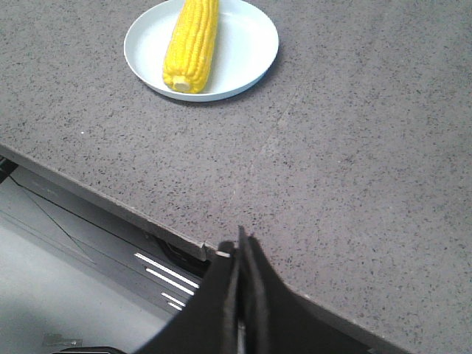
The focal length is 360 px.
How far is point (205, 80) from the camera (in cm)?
39.8
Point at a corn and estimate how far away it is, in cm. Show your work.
Position in the image: (187, 62)
Endpoints: (171, 40), (213, 48)
Size in the image = sqrt((213 - 171)**2 + (48 - 40)**2) = 43 px
Actual size ~ 4.8 cm
Distance from the camera = focal length * actual size / size in the image = 360 * 4.8 / 43 = 40.2 cm
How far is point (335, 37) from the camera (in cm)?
47.4
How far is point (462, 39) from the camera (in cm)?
47.1
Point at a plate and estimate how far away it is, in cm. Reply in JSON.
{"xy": [246, 46], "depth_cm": 46.1}
